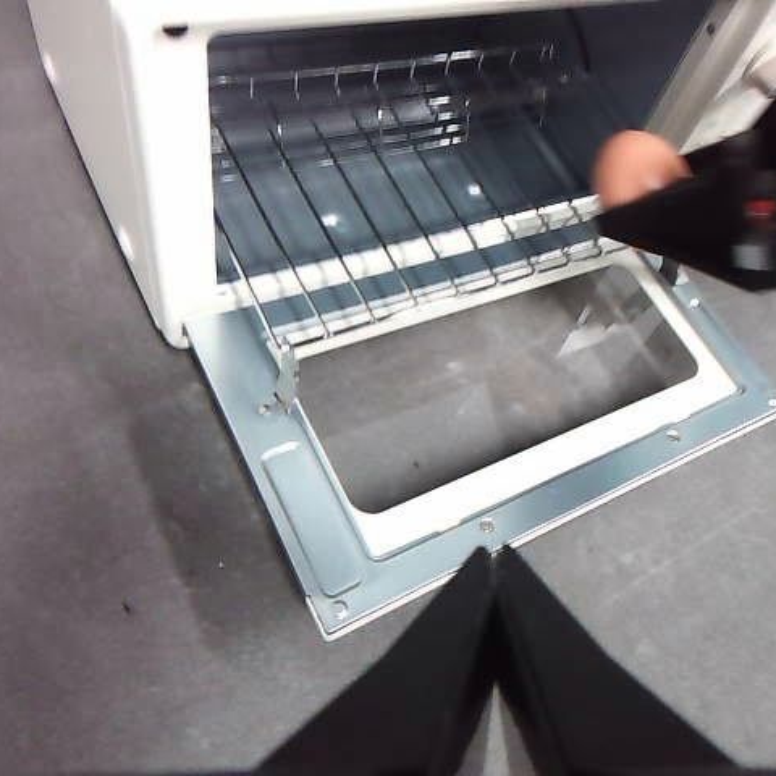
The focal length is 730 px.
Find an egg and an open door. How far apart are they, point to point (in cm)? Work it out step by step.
Egg: at (637, 162), depth ≈ 34.1 cm
Open door: at (314, 535), depth ≈ 32.0 cm
Difference in the image plane ≈ 22.3 cm
Depth difference = 34.1 - 32.0 = 2.1 cm
Total distance = √(difference in the image plane² + depth difference²) = √(22.3² + 2.1²) = 22.4 cm
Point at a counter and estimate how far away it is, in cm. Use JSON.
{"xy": [80, 487], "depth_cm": 33.5}
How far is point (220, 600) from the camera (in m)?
0.33
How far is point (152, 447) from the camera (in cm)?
35.5
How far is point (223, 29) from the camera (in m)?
0.23
